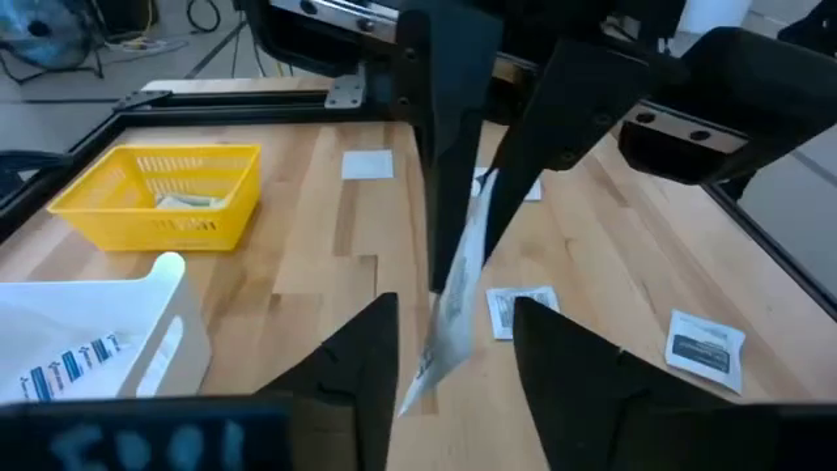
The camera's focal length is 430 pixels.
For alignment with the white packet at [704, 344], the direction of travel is right.
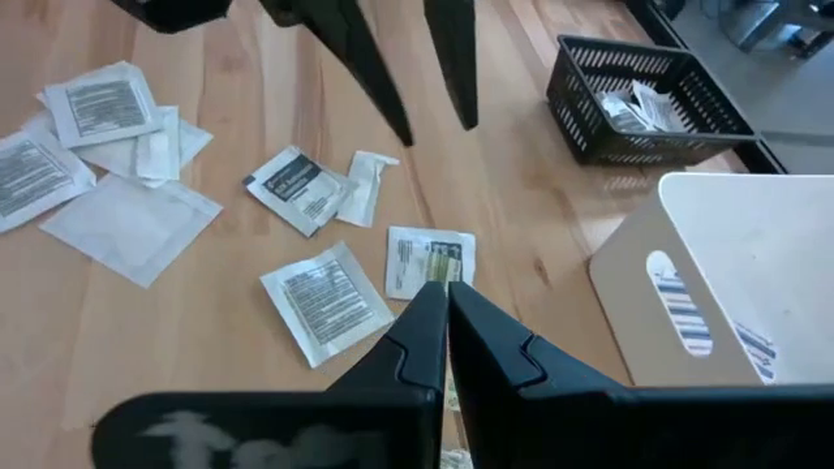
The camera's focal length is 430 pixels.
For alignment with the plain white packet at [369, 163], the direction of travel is left.
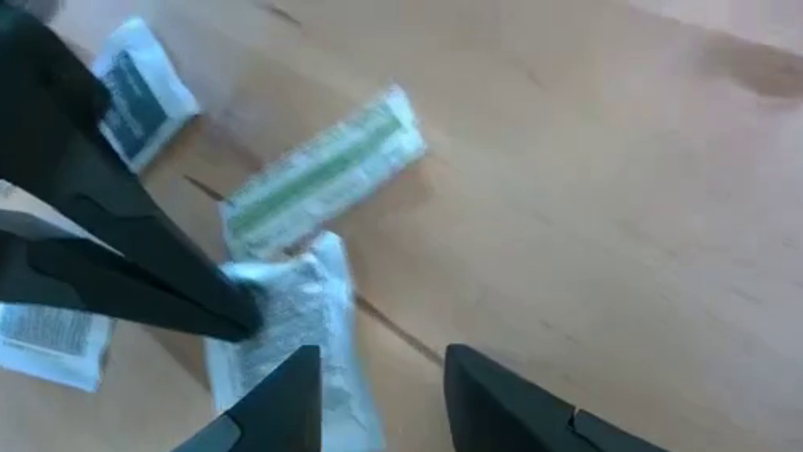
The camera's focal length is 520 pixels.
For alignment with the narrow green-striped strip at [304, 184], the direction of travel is left.
